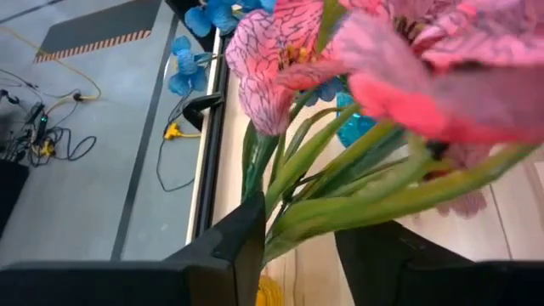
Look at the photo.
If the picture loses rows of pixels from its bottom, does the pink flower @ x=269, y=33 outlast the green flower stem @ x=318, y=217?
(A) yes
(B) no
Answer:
(A) yes
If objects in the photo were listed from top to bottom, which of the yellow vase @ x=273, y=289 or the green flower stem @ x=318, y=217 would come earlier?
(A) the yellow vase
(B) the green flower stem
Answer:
(B) the green flower stem
